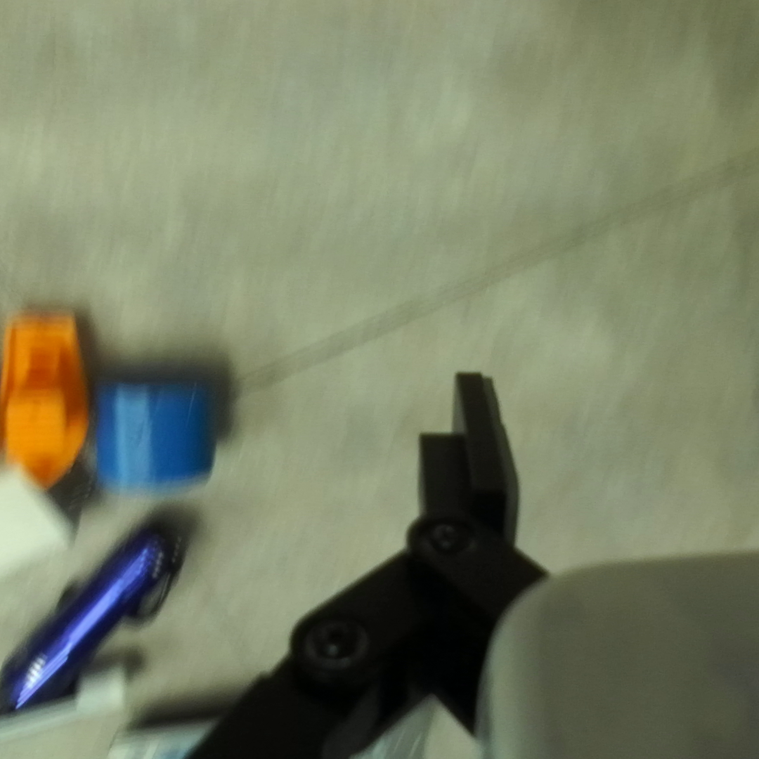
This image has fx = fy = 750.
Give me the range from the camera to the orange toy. 25.9 cm
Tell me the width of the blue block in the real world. 4.4 cm
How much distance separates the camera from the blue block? 28.0 cm
